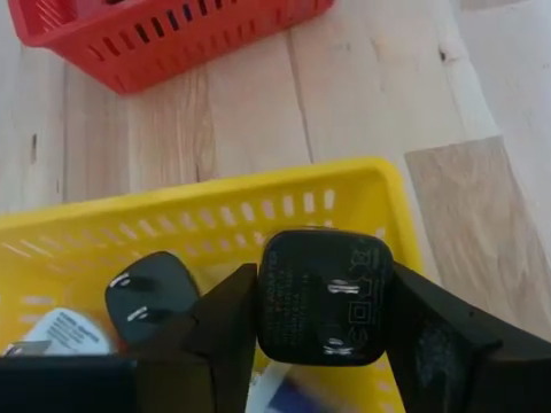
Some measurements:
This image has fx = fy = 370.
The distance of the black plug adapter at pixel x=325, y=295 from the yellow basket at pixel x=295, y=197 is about 4.0 cm.
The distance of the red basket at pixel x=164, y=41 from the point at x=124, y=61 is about 2.0 cm.
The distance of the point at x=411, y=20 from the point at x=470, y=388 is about 19.4 cm.
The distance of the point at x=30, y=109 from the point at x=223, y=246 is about 14.1 cm.
